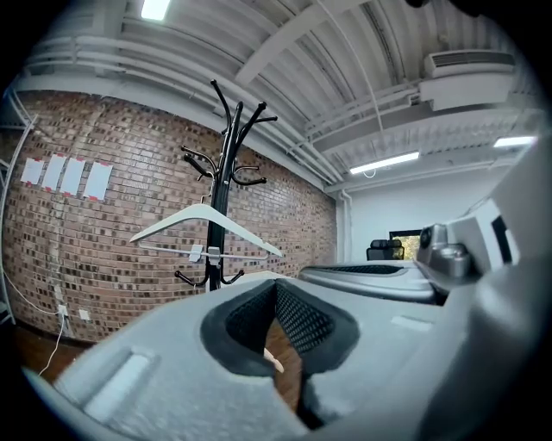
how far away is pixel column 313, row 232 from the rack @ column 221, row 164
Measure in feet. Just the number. 8.1
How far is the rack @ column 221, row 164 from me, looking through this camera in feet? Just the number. 1.2
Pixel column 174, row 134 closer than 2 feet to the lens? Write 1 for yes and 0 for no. 0
